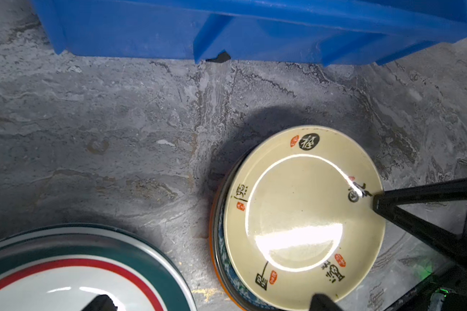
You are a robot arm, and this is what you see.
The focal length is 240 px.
Operator: What planar move lines the claw up with the blue plastic bin at x=328, y=16, no forward motion?
Robot: The move is 73 millimeters to the right and 100 millimeters up.
